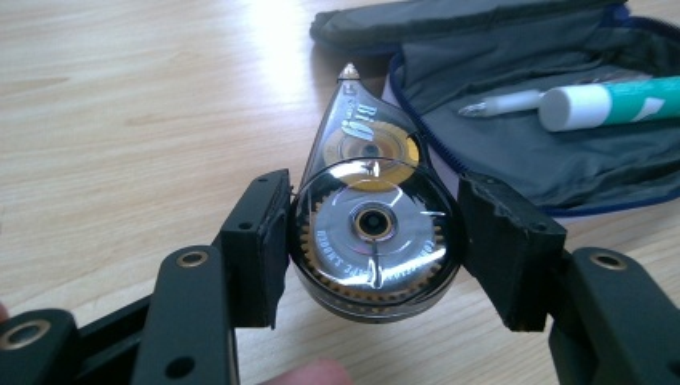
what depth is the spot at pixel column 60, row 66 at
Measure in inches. 9.2 inches
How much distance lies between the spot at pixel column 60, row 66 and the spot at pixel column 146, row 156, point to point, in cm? 11.1 centimeters
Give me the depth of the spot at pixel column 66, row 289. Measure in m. 0.148 meters
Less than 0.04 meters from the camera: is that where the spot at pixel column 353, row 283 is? no
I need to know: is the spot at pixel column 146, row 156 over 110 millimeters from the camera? yes
